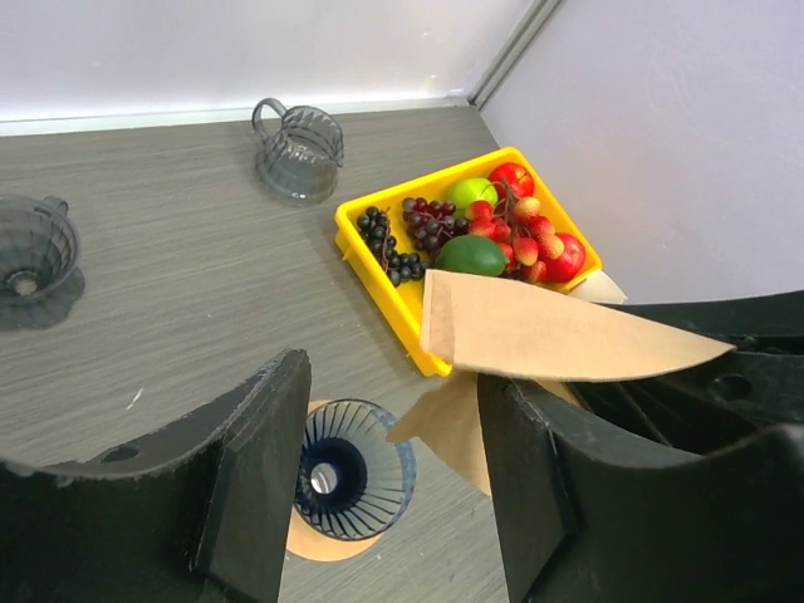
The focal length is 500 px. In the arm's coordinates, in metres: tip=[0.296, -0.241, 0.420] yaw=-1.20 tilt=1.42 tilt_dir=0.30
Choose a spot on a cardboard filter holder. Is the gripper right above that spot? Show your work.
Cardboard filter holder: at (490, 325)
Where the gripper would land: (223, 518)
Gap right in the picture ≈ 0.016 m
Gap up in the picture ≈ 0.002 m
Picture right, in the arm's axes = (cos(yaw), sin(yaw)) = (cos(-1.20), sin(-1.20)) = (0.362, -0.932)
Picture up, in the arm's axes = (-sin(yaw), cos(yaw)) = (0.932, 0.362)
Move = gap right × picture right + gap up × picture up = 0.016 × (0.362, -0.932) + 0.002 × (0.932, 0.362) = (0.008, -0.014) m
New position = tip + move = (0.296, -0.241) + (0.008, -0.014) = (0.304, -0.255) m
Distance to move = √(0.008² + (-0.014)²) = 0.016 m
Lined up (within 0.02 m)? 0.016 < 0.02, so yes
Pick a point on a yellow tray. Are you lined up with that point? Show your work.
Yellow tray: at (400, 304)
Where the gripper would land: (223, 518)
Gap right in the picture ≈ 0.153 m
Gap up in the picture ≈ 0.232 m
Picture right, in the arm's axes = (cos(yaw), sin(yaw)) = (cos(-1.20), sin(-1.20)) = (0.362, -0.932)
Picture up, in the arm's axes = (-sin(yaw), cos(yaw)) = (0.932, 0.362)
Move = gap right × picture right + gap up × picture up = 0.153 × (0.362, -0.932) + 0.232 × (0.932, 0.362) = (0.272, -0.059) m
New position = tip + move = (0.296, -0.241) + (0.272, -0.059) = (0.568, -0.300) m
Distance to move = √(0.272² + (-0.059)²) = 0.278 m
Lined up (within 0.02 m)? 0.278 ≥ 0.02, so no
